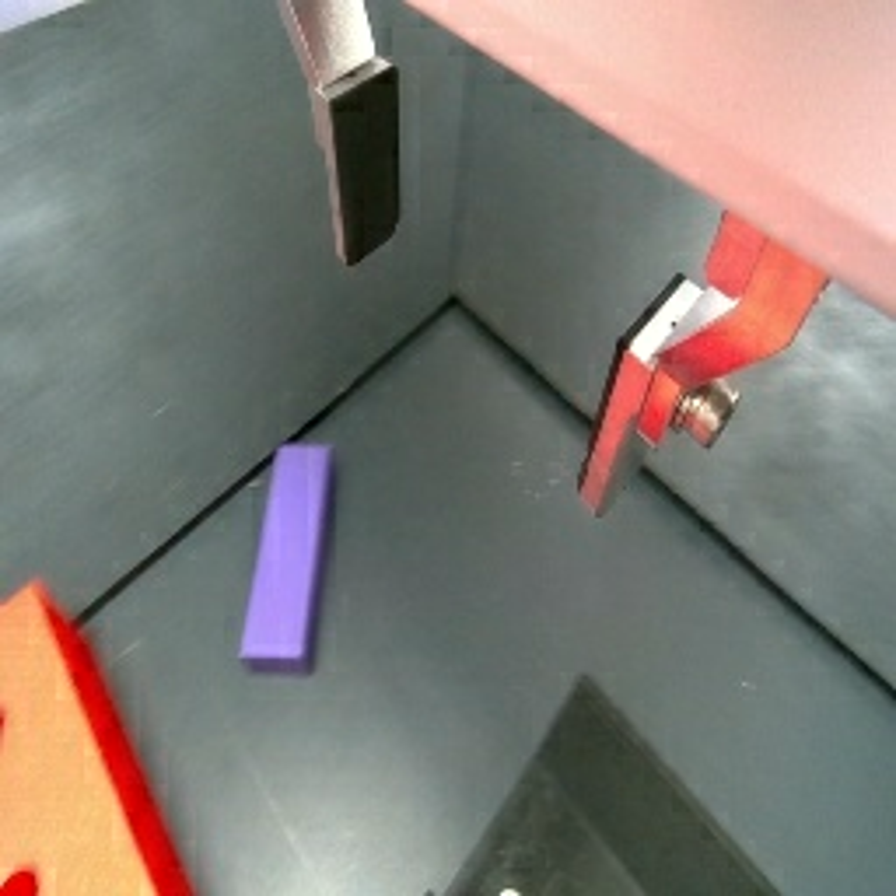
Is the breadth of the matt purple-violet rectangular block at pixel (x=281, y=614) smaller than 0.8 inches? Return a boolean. False
